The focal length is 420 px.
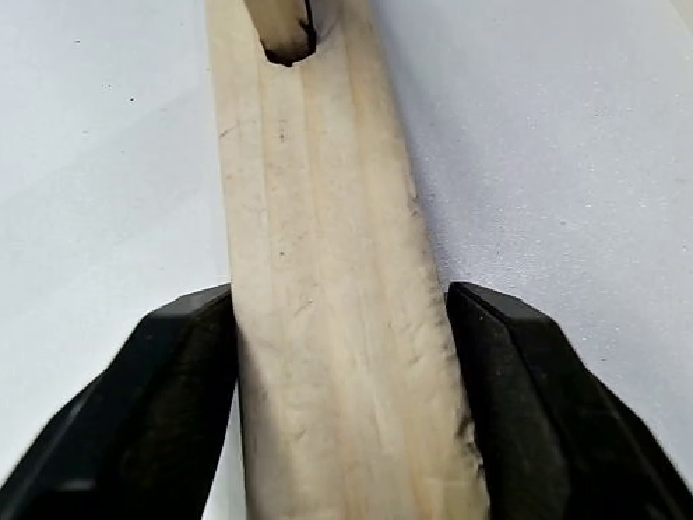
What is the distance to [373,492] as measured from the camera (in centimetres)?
6.9

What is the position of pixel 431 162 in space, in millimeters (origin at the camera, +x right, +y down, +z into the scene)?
(23, -26, 114)

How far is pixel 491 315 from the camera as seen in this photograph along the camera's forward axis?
0.074 meters

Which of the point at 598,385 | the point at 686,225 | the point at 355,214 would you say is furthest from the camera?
the point at 686,225

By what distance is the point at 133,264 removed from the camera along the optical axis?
0.113 m

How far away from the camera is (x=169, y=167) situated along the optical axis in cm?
12.0

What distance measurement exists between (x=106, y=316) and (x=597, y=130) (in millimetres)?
139

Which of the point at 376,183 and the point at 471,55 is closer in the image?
the point at 376,183

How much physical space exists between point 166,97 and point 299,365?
0.095 metres

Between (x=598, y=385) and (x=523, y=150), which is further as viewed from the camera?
(x=523, y=150)

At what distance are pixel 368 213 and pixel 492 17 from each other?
8.8 centimetres

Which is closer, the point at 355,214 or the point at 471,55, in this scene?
the point at 355,214

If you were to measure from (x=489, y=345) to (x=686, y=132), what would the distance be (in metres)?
0.096

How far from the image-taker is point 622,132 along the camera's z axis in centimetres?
11.5

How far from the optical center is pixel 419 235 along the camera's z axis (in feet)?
0.275

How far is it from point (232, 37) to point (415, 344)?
0.274ft

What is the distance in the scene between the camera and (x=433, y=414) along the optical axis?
71 mm

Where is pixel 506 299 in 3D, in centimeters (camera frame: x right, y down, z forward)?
(3.1, 0.8, 8.0)

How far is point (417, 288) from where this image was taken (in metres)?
0.080

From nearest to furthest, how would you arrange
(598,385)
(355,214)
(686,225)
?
(598,385)
(355,214)
(686,225)

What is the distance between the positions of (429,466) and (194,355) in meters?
0.043

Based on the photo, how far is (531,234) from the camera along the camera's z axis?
10.6 centimetres

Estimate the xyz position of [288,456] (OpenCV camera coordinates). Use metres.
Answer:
(-0.010, 0.033, 0.072)
